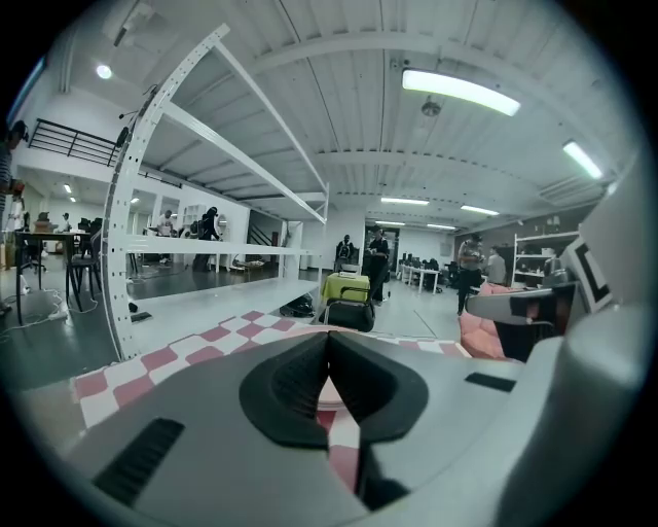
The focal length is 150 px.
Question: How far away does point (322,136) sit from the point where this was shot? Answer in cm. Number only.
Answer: 216

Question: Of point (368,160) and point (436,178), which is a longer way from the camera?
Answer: point (436,178)

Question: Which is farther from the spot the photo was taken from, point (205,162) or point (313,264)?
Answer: point (313,264)

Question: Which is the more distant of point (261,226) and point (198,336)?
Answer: point (261,226)

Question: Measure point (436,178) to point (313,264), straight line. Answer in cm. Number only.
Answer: 451

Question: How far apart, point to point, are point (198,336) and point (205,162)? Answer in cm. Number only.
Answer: 81

